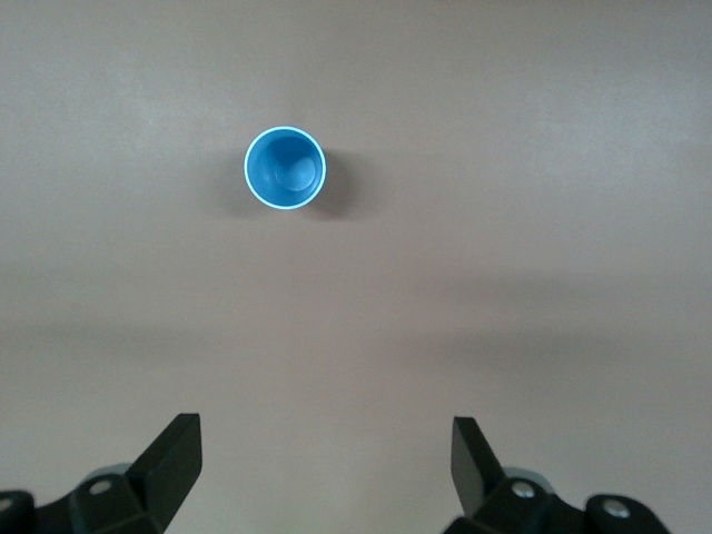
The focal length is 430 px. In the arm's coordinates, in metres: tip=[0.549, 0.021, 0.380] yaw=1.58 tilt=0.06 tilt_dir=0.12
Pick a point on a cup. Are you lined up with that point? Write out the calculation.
Cup: at (285, 167)
Spot straight below the gripper: (345, 263)
Offset right in the image ~ -0.070 m
Offset up in the image ~ 0.120 m
Image right, in the arm's axes = (cos(yaw), sin(yaw)) = (cos(1.58), sin(1.58)) = (-0.009, 1.000)
Image up, in the arm's axes = (-sin(yaw), cos(yaw)) = (-1.000, -0.009)
Move = offset right * image right + offset up * image up = -0.070 * (-0.009, 1.000) + 0.120 * (-1.000, -0.009) = (-0.119, -0.071) m
New position = tip + move = (0.549, 0.021) + (-0.119, -0.071) = (0.430, -0.050) m
Length of the move = sqrt((-0.119)**2 + (-0.071)**2) = 0.139 m
Lined up (within 0.02 m)? 0.139 >= 0.02, so no
